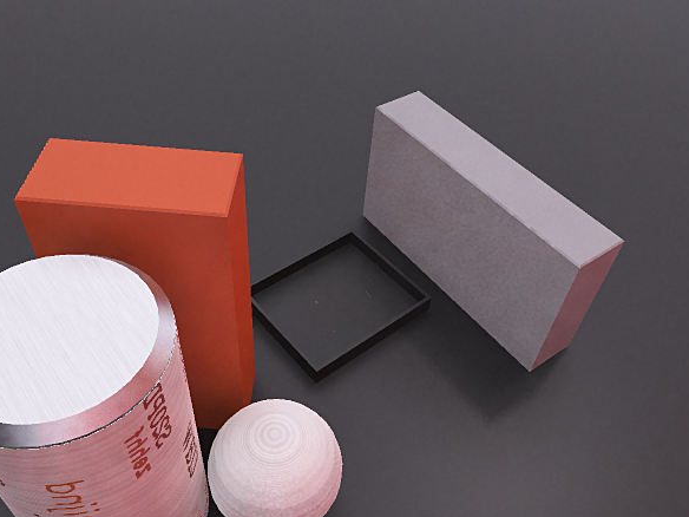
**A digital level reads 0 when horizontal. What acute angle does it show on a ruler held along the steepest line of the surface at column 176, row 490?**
around 90°

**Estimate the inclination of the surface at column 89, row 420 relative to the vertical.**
around 45°

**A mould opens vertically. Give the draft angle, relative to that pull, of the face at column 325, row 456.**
around 42°

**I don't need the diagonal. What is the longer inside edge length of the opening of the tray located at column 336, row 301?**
around 73 millimeters

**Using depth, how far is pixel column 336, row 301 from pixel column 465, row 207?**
around 84 millimeters

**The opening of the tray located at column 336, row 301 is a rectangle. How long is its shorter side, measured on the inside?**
around 60 millimeters

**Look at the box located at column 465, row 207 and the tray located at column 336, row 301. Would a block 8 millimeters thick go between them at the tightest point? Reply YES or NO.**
YES

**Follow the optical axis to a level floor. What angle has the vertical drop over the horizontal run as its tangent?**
around 46°

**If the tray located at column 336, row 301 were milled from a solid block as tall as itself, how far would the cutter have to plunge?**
around 8 millimeters

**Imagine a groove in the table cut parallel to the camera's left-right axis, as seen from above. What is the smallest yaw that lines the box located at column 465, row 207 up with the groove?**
around 53°

